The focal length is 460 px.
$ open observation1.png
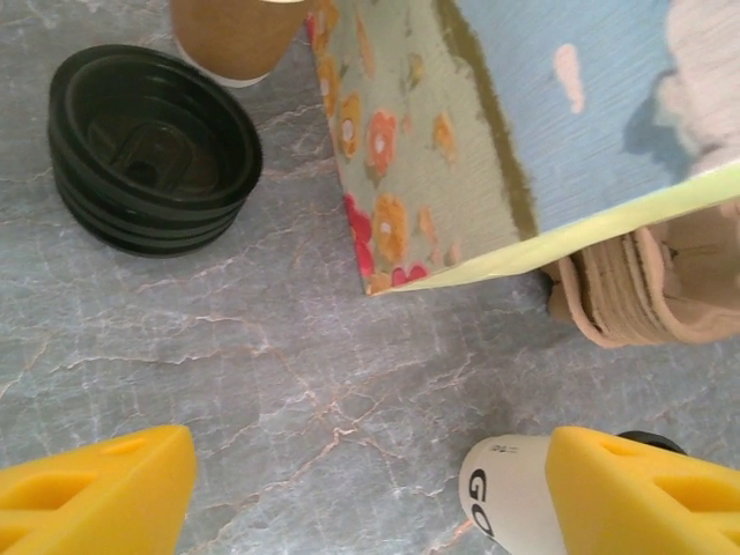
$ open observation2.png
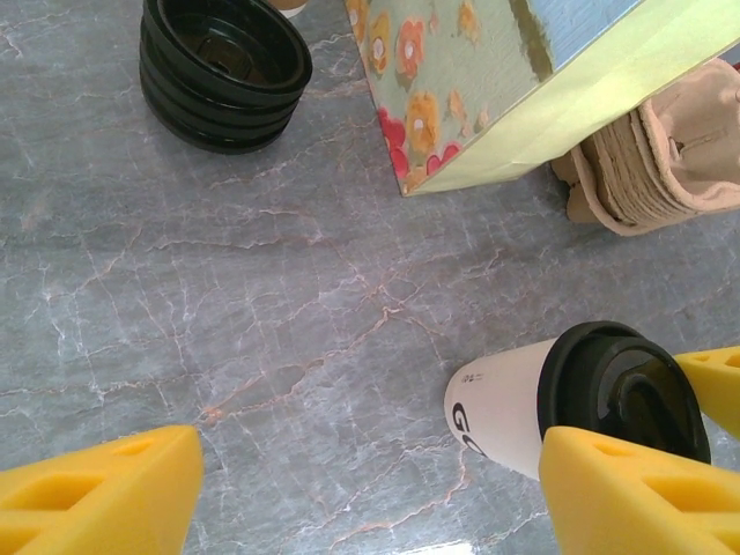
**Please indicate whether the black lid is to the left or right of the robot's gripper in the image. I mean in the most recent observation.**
Right.

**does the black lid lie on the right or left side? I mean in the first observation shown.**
Left.

